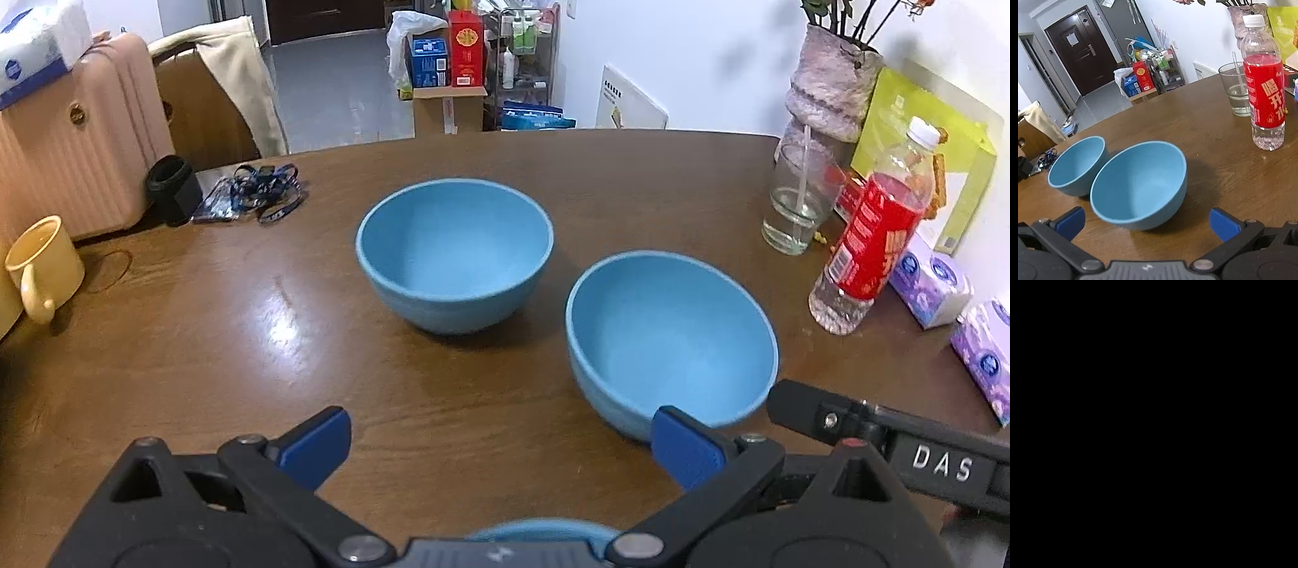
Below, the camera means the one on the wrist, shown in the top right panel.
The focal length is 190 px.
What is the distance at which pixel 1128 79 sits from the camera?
2.125m

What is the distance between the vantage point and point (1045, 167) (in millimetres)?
570

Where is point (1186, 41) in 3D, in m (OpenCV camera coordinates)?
(0.228, -0.798, 1.379)

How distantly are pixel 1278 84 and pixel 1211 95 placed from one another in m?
0.316

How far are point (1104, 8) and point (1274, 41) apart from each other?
10.040 feet

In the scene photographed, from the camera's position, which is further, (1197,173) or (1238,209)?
(1197,173)

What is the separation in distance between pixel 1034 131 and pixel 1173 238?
824 mm

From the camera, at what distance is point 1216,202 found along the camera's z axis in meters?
0.266

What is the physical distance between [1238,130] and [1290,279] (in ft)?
1.206

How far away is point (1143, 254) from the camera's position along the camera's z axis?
0.237 m

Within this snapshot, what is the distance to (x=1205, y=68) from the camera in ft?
4.099

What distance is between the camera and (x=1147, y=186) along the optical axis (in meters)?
0.324

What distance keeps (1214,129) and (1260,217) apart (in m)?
0.231

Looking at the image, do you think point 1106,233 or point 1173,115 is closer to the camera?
point 1106,233

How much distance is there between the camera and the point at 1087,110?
3716 mm

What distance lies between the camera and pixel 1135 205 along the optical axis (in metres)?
0.306

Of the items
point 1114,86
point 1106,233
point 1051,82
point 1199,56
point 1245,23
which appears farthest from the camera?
point 1114,86

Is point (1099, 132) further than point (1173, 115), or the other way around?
point (1099, 132)

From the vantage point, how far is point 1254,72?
235 mm

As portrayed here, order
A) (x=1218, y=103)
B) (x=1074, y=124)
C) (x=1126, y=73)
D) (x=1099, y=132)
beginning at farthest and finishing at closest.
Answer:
1. (x=1074, y=124)
2. (x=1126, y=73)
3. (x=1099, y=132)
4. (x=1218, y=103)

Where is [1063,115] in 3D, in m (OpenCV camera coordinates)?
(-1.905, -0.547, 3.521)

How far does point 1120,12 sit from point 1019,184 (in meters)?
2.884

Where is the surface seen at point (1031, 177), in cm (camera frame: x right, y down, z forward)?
(-45.0, 12.2, 56.4)
